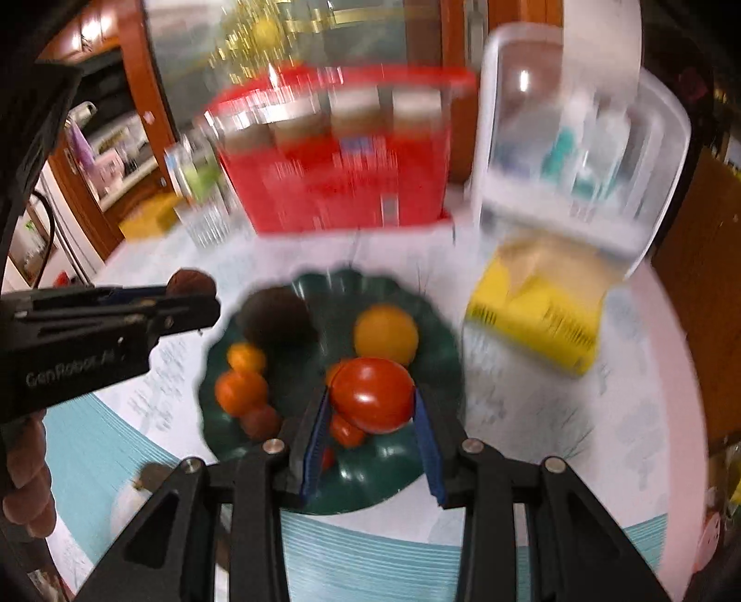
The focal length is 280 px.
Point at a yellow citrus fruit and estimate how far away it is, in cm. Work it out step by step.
Location: (384, 333)
Edge pixels: (355, 326), (418, 339)
Span in the image = √((418 - 355)² + (339 - 326)²) = 64 px
Actual span ≈ 5.3 cm
Depth = focal length · actual span / span in the image = 280 · 5.3 / 64 = 23.2 cm
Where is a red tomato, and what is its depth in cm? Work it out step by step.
Location: (371, 391)
Edge pixels: (330, 393), (412, 398)
Span in the image = √((412 - 330)² + (398 - 393)²) = 82 px
Actual span ≈ 3.3 cm
Depth = focal length · actual span / span in the image = 280 · 3.3 / 82 = 11.3 cm
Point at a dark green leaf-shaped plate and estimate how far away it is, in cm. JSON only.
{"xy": [374, 471], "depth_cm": 19.1}
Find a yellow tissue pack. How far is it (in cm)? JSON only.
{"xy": [541, 291], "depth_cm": 21.6}
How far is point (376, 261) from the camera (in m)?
0.35
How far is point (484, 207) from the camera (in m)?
0.30
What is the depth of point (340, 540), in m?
0.17
